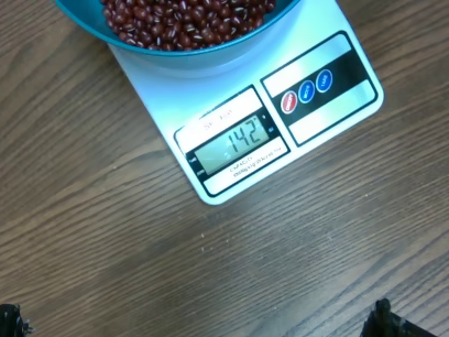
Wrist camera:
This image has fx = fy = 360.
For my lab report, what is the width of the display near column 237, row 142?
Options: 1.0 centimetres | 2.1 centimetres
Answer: 2.1 centimetres
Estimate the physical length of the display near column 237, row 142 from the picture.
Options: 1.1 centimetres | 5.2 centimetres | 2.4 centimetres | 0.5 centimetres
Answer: 5.2 centimetres
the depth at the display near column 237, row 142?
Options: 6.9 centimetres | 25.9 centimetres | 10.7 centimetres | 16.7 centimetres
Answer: 25.9 centimetres
